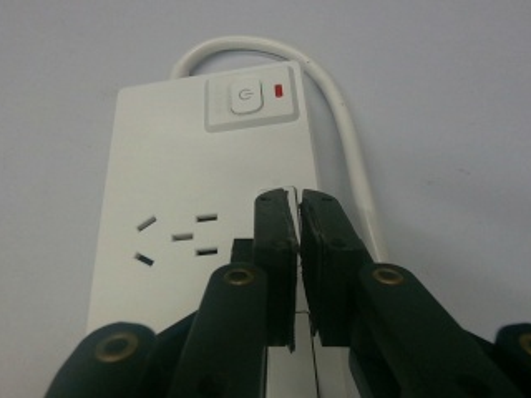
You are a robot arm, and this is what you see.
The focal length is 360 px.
**What's the depth of the square power button near 251,97 in this frame? Report lengths in inches. Round it. Tell me briefly.**
6in.

